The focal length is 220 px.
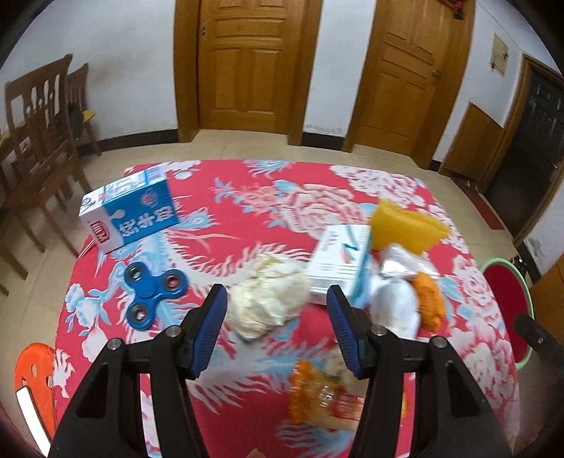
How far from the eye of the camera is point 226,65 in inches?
50.89

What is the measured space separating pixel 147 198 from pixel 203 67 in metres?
1.771

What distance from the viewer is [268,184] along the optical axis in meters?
0.305

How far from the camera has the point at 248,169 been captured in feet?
1.074

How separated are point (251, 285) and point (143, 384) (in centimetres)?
12.9

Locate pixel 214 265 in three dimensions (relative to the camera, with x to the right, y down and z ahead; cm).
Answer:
(-6.4, 3.2, 20.6)

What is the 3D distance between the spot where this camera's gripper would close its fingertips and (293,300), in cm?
2.2

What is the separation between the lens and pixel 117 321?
14.8cm

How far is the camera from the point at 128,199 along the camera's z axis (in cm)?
17.8

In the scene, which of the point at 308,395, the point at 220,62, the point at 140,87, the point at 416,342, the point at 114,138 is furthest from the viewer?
the point at 114,138

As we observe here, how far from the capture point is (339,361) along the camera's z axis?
0.129 m

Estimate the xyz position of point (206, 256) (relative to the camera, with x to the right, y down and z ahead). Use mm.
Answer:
(-75, 24, 212)

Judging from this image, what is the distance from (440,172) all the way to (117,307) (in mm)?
2557

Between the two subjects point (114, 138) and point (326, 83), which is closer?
point (326, 83)

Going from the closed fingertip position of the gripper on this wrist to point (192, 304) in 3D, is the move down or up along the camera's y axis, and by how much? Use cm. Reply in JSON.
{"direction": "down", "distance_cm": 2.9}

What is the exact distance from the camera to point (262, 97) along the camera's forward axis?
1509 millimetres

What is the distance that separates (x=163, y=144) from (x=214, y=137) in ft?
1.453

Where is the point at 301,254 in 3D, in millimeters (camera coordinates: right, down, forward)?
(23, 22, 225)

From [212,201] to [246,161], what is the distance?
4.39 inches

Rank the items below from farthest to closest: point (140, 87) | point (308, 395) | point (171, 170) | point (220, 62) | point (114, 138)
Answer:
point (114, 138)
point (220, 62)
point (140, 87)
point (171, 170)
point (308, 395)

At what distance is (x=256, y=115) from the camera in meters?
1.623

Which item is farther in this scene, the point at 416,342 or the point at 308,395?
the point at 308,395

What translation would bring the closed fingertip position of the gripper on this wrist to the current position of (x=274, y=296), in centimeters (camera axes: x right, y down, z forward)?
(-0.3, 0.7, 0.9)

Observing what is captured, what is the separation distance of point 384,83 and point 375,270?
74.82 inches

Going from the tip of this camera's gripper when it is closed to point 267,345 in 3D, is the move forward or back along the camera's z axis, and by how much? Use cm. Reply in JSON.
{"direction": "forward", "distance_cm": 2.9}

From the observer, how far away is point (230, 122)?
5.509 ft
